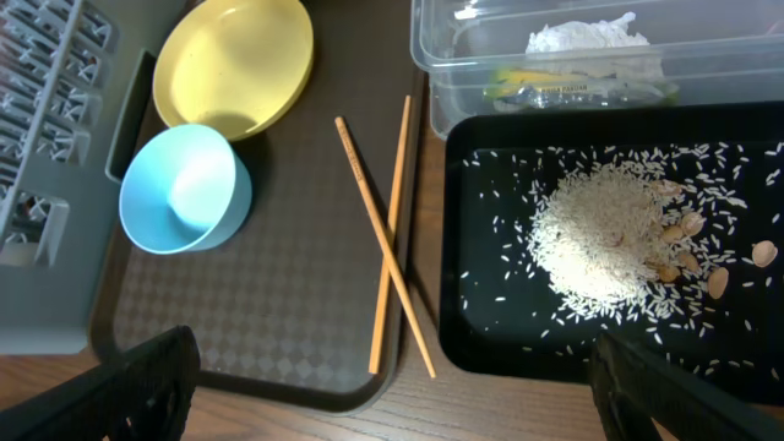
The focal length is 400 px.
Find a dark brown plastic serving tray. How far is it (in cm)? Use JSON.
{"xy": [491, 330], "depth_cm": 29.8}
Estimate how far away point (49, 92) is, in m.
0.342
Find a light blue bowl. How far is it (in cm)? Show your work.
Position in the image: (186, 190)
Edge pixels: (120, 197), (248, 179)
Size in pixels = sqrt((248 - 120)^2 + (197 - 179)^2) = 129 px
True size ≈ 11.8 cm
Depth = focal length * true size / size in pixels = 400 * 11.8 / 129 = 36.6 cm
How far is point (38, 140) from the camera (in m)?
0.336
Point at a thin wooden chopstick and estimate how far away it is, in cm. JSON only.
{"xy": [380, 228], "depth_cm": 33.1}
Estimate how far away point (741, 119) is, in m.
0.273
